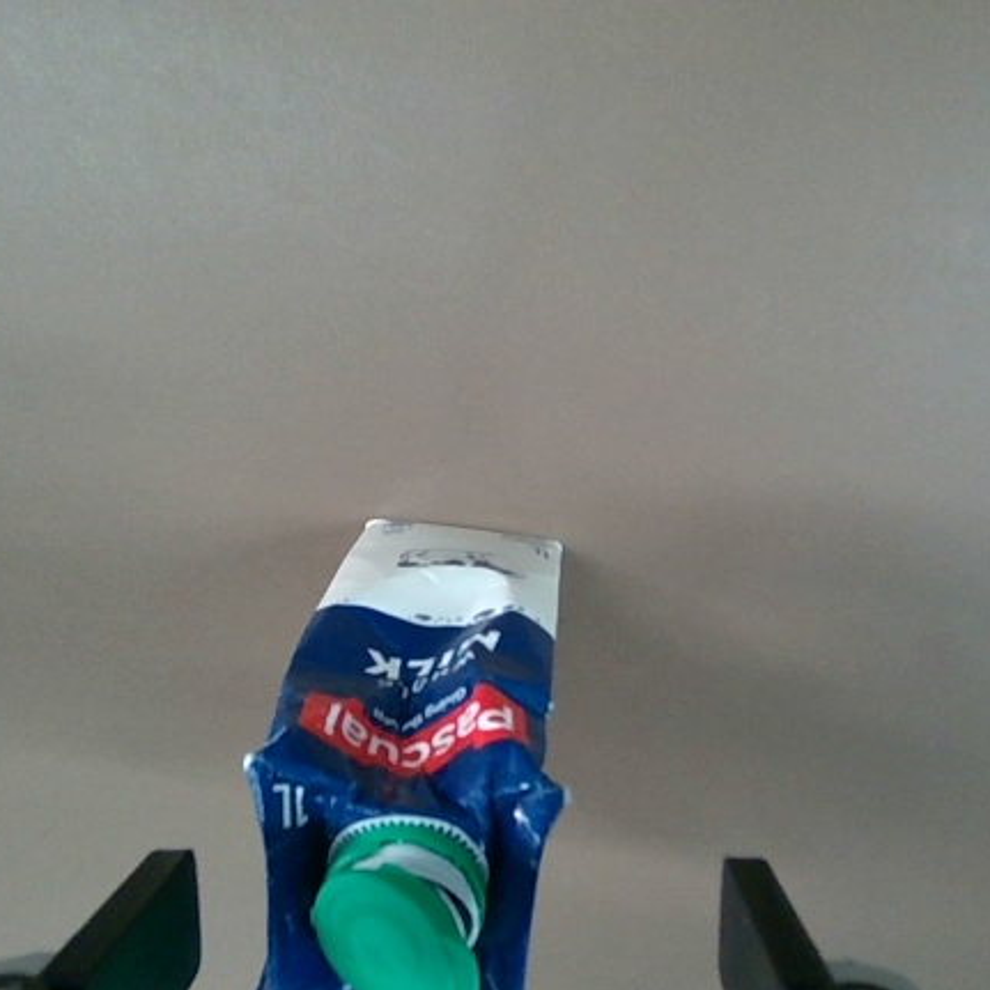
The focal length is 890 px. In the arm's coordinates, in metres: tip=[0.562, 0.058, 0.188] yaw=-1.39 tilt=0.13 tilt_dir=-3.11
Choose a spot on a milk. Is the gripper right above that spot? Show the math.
Milk: at (403, 782)
Going straight down, the gripper lands at: (468, 878)
Error right in the image: about -0.013 m
Error up in the image: about 0.011 m
Image right, in the arm's axes = (cos(yaw), sin(yaw)) = (cos(-1.39), sin(-1.39)) = (0.180, -0.984)
Image up, in the arm's axes = (-sin(yaw), cos(yaw)) = (0.984, 0.180)
Move = error right * image right + error up * image up = -0.013 * (0.180, -0.984) + 0.011 * (0.984, 0.180) = (0.008, 0.015) m
Goal = tip + move = (0.562, 0.058) + (0.008, 0.015) = (0.570, 0.073) m
Length of the move = sqrt(0.008^2 + 0.015^2) = 0.017 m
Lined up (within 0.02 m)? 0.017 < 0.02, so yes
